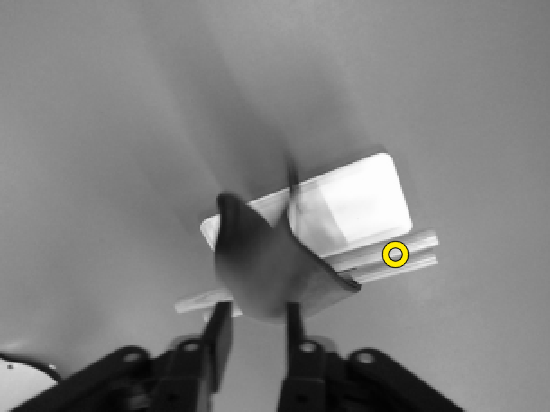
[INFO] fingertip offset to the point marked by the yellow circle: right: 4.2 in, then up: 0.6 in, then forward: 4.3 in
